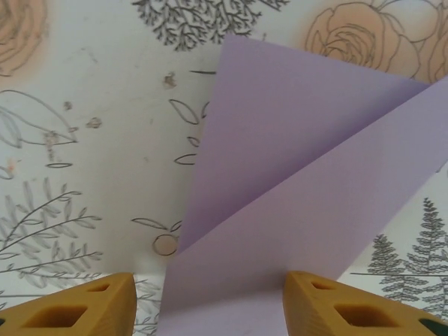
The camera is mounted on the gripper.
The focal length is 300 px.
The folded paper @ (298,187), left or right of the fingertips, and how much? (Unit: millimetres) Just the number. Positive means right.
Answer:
27
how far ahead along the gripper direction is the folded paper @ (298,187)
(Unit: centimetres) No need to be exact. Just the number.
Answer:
1
